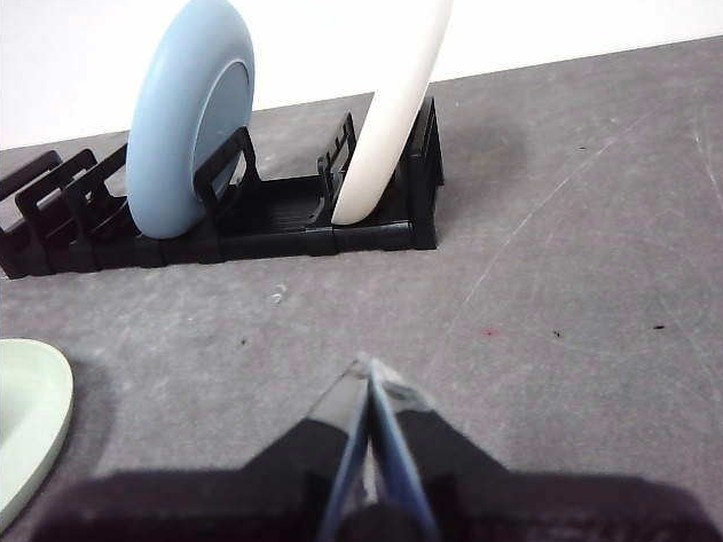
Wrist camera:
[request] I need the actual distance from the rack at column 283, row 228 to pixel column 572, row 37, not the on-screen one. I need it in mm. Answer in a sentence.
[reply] A string stretched from the rack at column 283, row 228 to pixel column 572, row 37 would measure 503 mm.
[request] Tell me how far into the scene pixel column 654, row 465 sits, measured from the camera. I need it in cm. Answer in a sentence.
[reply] Along the camera's viewing axis, pixel column 654, row 465 is 21.9 cm out.
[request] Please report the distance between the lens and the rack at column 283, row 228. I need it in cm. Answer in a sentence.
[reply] The camera sees the rack at column 283, row 228 at a depth of 42.0 cm.
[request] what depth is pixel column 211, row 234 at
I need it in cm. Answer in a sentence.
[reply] Pixel column 211, row 234 has a depth from the camera of 43.2 cm.
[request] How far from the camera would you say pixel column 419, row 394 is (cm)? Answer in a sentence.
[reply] The estimated depth of pixel column 419, row 394 from the camera is 28.0 cm.
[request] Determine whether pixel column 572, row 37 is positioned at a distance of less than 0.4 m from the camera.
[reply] No.
